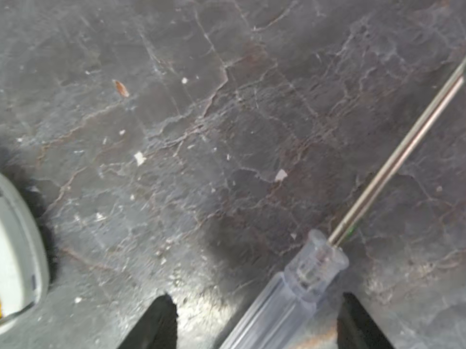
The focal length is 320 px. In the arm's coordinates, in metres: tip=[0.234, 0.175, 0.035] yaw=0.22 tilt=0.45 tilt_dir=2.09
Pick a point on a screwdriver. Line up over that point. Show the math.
Screwdriver: pixel (254, 346)
Spot straight below the gripper: (263, 277)
Error right in the image ≈ -0.004 m
Error up in the image ≈ -0.026 m
Image right, in the arm's axes = (cos(yaw), sin(yaw)) = (cos(0.22), sin(0.22)) = (0.976, 0.218)
Image up, in the arm's axes = (-sin(yaw), cos(yaw)) = (-0.218, 0.976)
Move = error right × image right + error up × image up = -0.004 × (0.976, 0.218) + (-0.026) × (-0.218, 0.976) = (0.002, -0.026) m
New position = tip + move = (0.234, 0.175) + (0.002, -0.026) = (0.236, 0.149) m
Length of the move = √(0.002² + (-0.026)²) = 0.026 m
Lined up to begin with (within 0.02 m)? 0.026 ≥ 0.02, so no
